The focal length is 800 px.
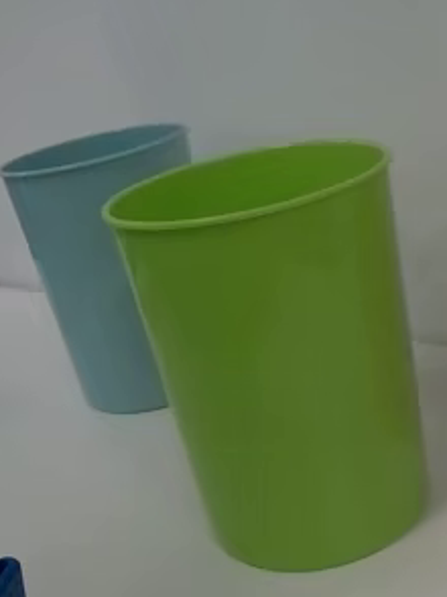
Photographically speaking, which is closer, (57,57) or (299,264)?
(299,264)

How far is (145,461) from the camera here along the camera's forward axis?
62.3 cm

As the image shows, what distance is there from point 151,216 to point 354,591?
0.253m

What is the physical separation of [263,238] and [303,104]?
30.2cm

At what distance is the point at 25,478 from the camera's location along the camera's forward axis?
644 millimetres

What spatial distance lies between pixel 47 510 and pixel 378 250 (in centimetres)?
33.3

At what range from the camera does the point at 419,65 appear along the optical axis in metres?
0.566

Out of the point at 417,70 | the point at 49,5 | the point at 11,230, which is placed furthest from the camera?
the point at 11,230

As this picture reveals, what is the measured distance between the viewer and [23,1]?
2.710 ft

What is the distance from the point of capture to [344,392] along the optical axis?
0.416m

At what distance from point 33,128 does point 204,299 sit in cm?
57.7

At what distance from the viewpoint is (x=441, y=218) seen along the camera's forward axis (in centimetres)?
62.0

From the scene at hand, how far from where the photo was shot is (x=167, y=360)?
44.2 centimetres

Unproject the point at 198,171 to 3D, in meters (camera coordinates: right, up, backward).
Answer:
(-0.015, 0.080, -0.520)

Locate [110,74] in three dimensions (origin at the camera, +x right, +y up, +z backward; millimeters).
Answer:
(-104, 211, -782)

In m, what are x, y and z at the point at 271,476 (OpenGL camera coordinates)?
(0.027, -0.098, -0.438)

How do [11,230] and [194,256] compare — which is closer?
[194,256]

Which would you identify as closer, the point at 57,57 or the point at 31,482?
the point at 31,482

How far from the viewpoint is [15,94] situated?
0.907 meters

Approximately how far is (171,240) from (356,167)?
0.480ft

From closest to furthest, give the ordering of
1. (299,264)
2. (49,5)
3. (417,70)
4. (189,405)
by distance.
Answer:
(299,264) → (189,405) → (417,70) → (49,5)

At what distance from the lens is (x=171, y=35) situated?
70.8 cm

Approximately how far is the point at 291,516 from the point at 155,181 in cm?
21.9
